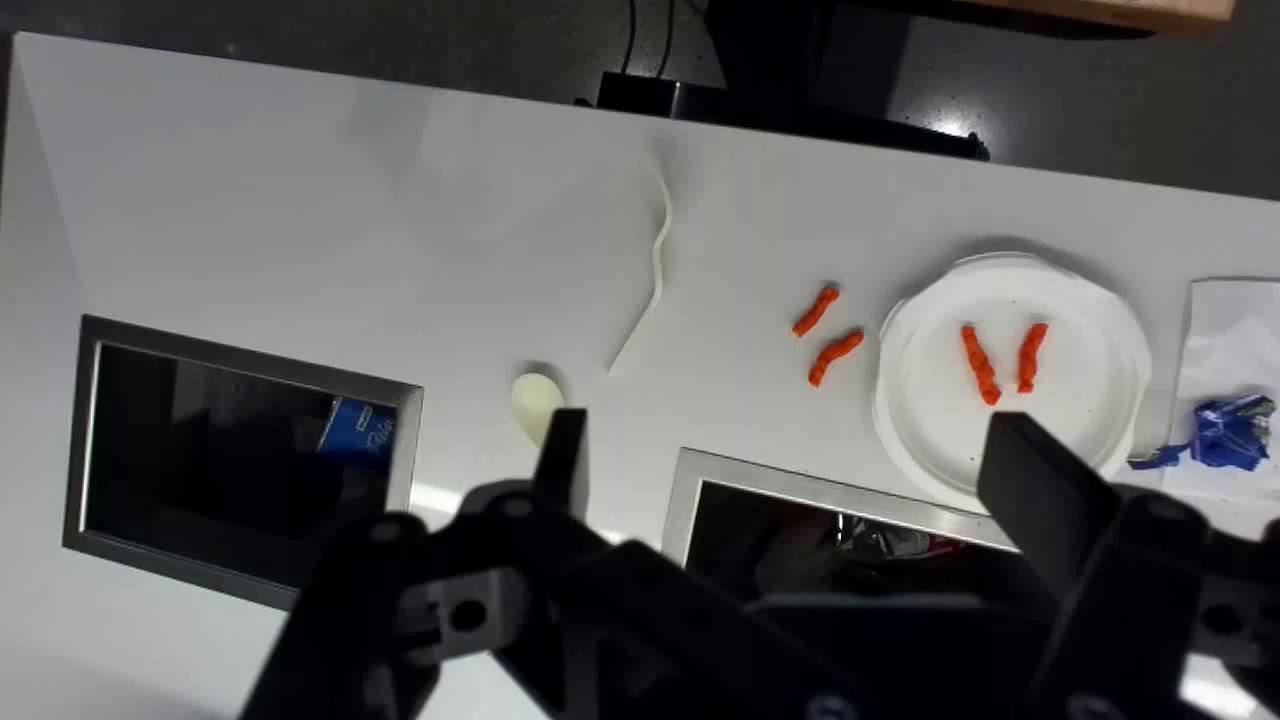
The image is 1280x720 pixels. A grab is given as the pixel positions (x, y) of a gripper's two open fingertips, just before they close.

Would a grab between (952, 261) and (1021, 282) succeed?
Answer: No

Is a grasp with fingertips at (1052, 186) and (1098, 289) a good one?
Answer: No

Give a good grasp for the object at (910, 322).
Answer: [[1031, 309], [1063, 246]]

